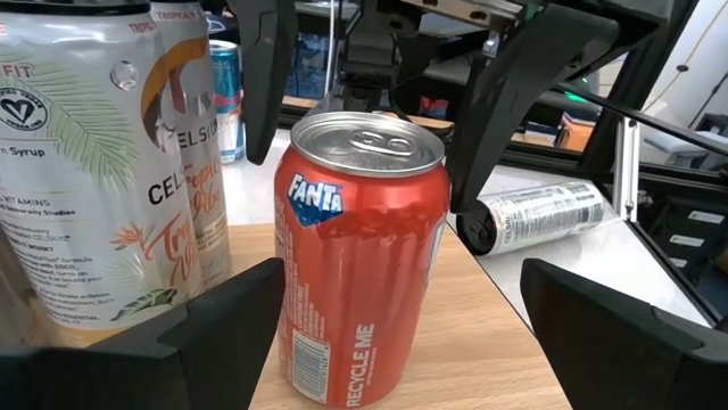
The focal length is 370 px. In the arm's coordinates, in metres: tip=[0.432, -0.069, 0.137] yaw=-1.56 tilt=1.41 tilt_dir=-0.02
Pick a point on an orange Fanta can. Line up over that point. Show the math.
Orange Fanta can: at (363, 256)
Going straight down, the gripper lands: below the image
Error right in the image: about -0.012 m
Error up in the image: about 0.005 m
Image right, in the arm's axes = (cos(yaw), sin(yaw)) = (cos(-1.56), sin(-1.56)) = (0.011, -1.000)
Image up, in the arm's axes = (-sin(yaw), cos(yaw)) = (1.000, 0.011)
Move = error right * image right + error up * image up = -0.012 * (0.011, -1.000) + 0.005 * (1.000, 0.011) = (0.005, 0.012) m
New position = tip + move = (0.432, -0.069) + (0.005, 0.012) = (0.437, -0.057) m
Distance to move = sqrt(0.005^2 + 0.012^2) = 0.013 m
Already lined up (within 0.02 m)? 0.013 < 0.02, so yes
